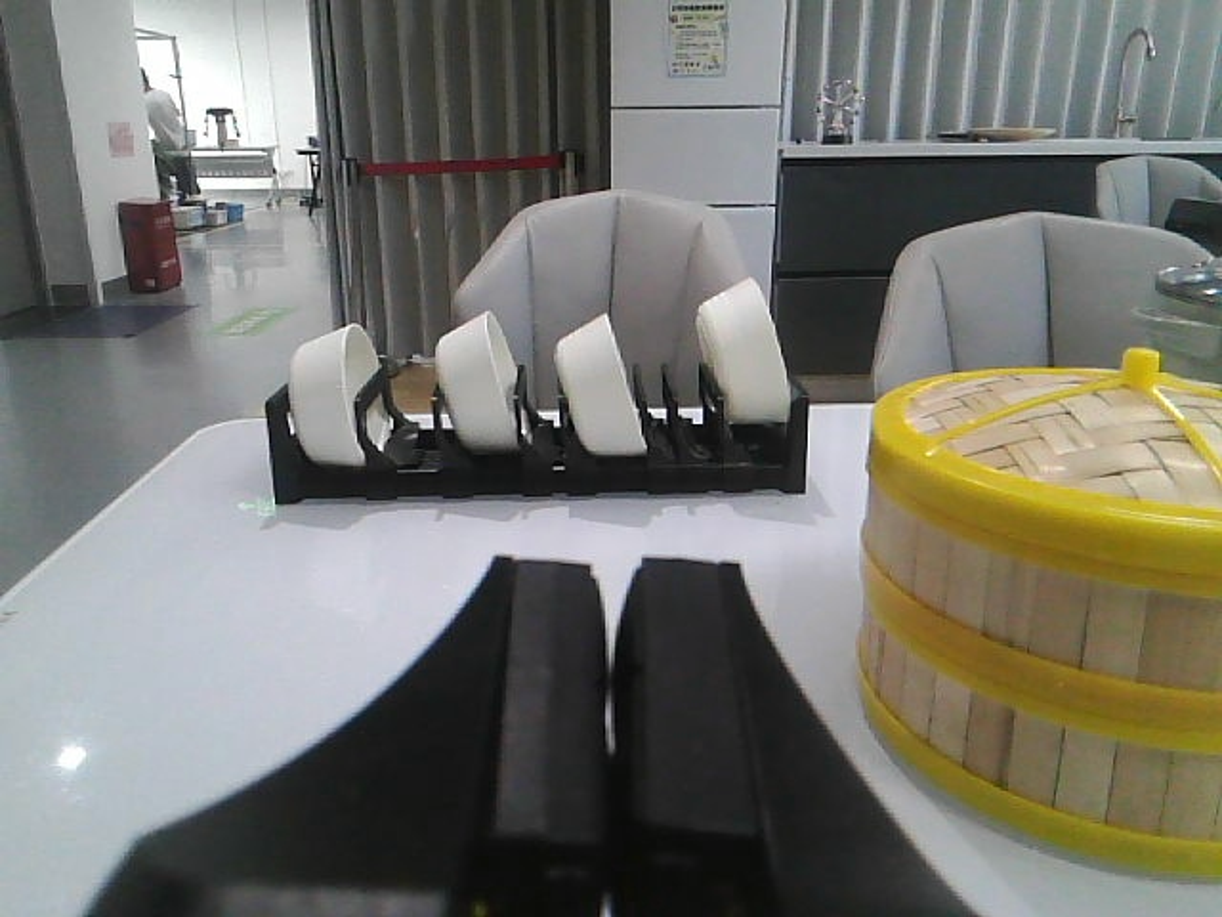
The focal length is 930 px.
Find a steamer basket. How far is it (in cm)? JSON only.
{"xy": [1041, 640], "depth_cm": 35.1}
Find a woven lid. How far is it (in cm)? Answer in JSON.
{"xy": [1075, 469], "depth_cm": 35.7}
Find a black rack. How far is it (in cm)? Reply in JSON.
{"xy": [701, 453], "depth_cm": 75.0}
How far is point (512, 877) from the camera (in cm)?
7.8
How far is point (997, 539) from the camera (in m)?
0.356
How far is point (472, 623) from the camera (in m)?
0.110
